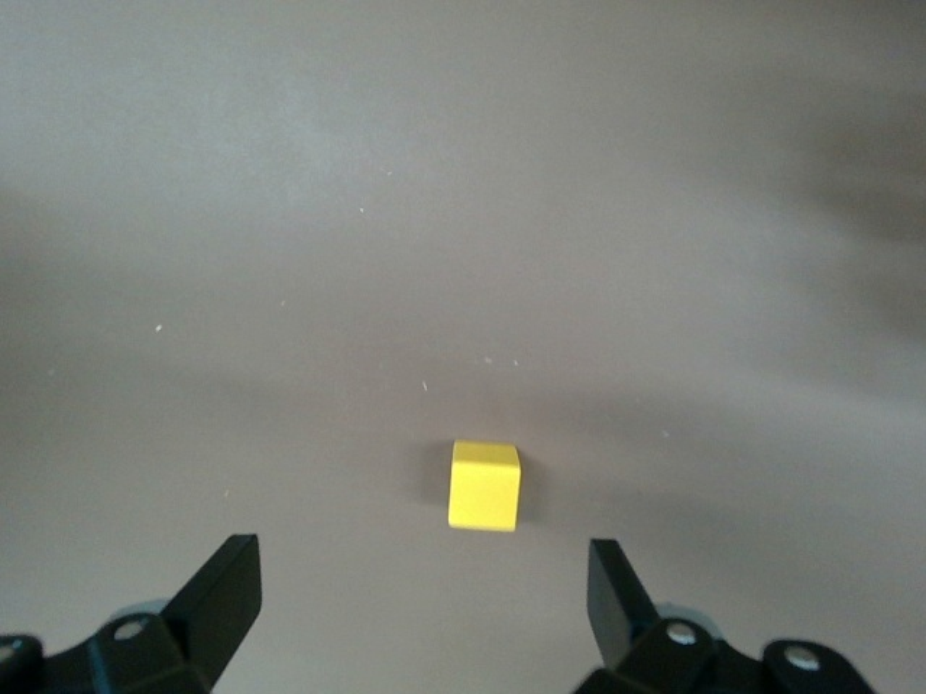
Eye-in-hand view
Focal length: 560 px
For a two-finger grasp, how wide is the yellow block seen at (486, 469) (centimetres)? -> I'd say 4.9 centimetres.
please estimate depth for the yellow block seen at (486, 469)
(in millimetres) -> I'd say 404 millimetres.
